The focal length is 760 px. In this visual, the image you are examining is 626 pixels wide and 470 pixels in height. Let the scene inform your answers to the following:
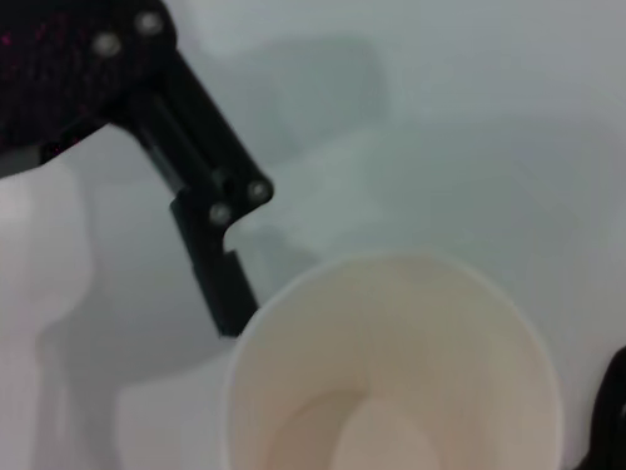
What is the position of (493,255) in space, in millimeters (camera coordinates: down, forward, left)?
(8, 284, -68)

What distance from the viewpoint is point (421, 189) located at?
0.298 meters

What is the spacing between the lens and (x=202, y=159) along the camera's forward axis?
0.169m

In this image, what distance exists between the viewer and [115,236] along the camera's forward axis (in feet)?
0.933

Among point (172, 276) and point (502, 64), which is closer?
point (172, 276)

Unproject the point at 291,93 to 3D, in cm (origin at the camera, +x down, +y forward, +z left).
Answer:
(-6.0, 32.1, 0.9)

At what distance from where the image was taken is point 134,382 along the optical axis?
0.257 meters

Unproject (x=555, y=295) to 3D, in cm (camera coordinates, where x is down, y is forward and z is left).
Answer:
(2.2, 27.6, -8.9)

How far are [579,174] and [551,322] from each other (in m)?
0.068

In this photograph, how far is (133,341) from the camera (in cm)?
26.4

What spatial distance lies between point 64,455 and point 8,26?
15.3 cm

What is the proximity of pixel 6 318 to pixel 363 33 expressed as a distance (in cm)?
18.8

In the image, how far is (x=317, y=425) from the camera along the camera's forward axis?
0.814 feet

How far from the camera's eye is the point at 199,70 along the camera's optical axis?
325mm

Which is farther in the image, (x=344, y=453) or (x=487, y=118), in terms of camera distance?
(x=487, y=118)

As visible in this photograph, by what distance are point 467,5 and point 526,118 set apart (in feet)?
0.225

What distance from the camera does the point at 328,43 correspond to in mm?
336

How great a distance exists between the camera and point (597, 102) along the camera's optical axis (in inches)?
12.69

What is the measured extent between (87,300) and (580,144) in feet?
0.666
